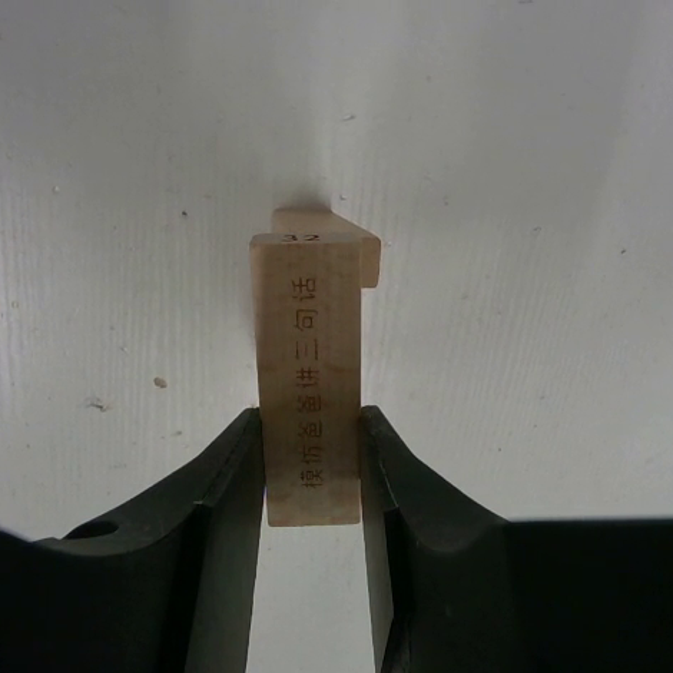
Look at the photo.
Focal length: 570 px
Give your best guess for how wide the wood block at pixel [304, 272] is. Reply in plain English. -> The wood block at pixel [304, 272] has a width of 1.0 inches.
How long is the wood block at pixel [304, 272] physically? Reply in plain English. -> The maximum extent of the wood block at pixel [304, 272] is roughly 2.9 inches.
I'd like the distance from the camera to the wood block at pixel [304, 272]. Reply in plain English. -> In this image, the depth of the wood block at pixel [304, 272] is roughly 5.2 inches.
